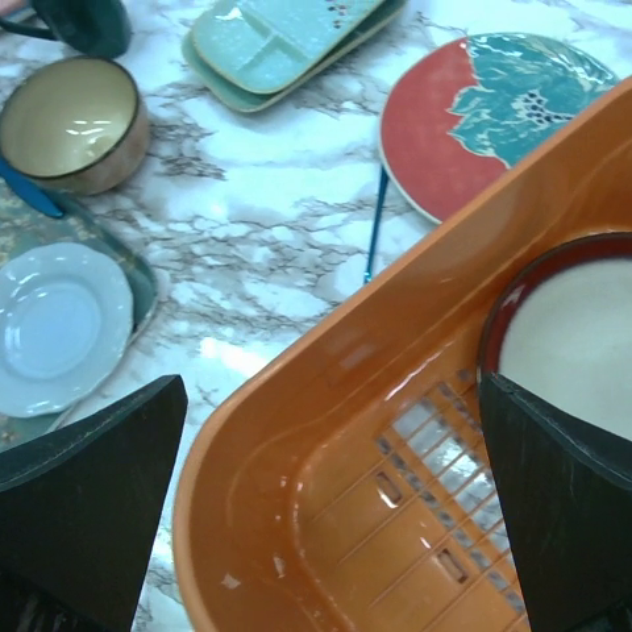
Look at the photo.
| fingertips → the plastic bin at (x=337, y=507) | 0.230 meters |
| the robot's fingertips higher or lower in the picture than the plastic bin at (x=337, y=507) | higher |
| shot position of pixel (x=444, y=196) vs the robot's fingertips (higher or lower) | higher |
